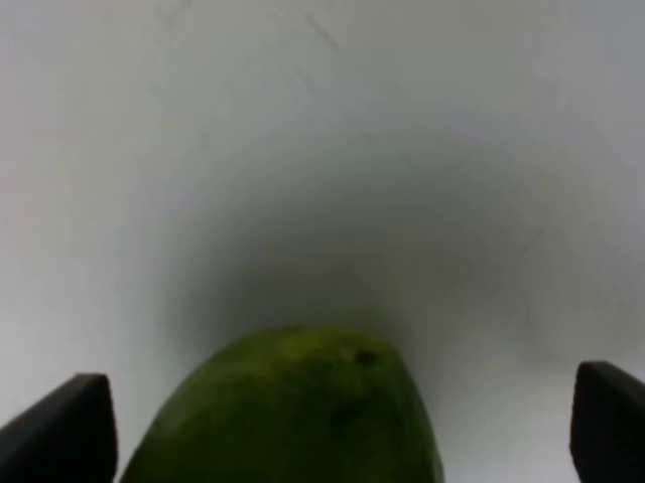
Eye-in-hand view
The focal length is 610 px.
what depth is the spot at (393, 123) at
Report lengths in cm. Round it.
13 cm
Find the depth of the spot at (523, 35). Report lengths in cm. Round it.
12 cm
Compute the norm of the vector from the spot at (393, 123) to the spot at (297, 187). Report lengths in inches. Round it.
1 in
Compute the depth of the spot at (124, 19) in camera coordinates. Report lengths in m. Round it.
0.13 m
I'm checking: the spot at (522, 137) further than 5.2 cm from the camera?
yes
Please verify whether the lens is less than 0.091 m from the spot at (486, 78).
no
